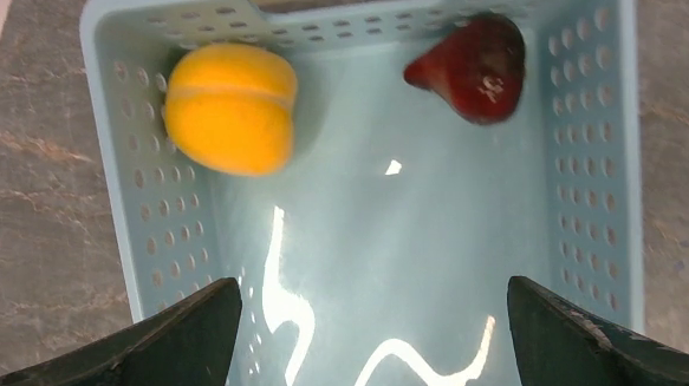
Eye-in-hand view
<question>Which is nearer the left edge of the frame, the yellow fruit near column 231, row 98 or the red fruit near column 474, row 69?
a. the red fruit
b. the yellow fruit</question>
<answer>b.</answer>
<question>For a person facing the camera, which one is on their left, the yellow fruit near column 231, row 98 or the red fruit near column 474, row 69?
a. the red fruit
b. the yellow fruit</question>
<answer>a.</answer>
